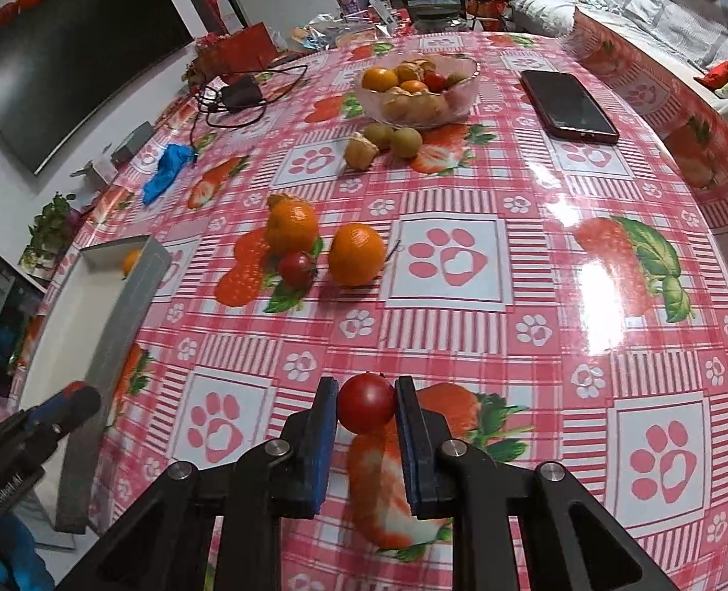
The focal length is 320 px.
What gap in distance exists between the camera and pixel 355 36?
2.265 feet

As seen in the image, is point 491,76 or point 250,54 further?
point 250,54

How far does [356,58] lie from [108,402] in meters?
0.60

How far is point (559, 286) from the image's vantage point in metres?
0.16

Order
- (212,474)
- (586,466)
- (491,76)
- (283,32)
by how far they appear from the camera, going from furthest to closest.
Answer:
(283,32), (491,76), (586,466), (212,474)

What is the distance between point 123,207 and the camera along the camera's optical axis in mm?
394

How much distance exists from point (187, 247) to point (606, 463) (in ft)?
1.15

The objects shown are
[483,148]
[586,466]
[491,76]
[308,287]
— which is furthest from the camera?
[491,76]

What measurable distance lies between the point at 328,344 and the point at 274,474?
4.48 inches

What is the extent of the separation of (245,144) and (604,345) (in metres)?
0.42

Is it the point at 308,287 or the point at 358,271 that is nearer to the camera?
the point at 358,271

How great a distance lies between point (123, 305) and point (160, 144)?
1.351 ft

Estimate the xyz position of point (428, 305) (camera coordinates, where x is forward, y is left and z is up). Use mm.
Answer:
(173, -35, -5)

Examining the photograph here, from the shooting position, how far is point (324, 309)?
0.625 feet

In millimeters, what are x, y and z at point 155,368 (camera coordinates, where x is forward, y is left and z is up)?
(205, 159, -55)

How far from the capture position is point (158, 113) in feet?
5.94

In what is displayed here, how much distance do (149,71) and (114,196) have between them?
234.4 centimetres

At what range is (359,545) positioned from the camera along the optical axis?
0.12 metres

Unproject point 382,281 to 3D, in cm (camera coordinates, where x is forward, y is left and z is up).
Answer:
(19.0, -1.1, 0.8)

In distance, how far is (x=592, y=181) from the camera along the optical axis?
18.9 cm

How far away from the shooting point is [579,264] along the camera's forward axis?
0.525 feet

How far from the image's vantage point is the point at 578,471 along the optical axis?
107 mm

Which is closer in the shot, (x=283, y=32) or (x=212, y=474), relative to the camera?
(x=212, y=474)
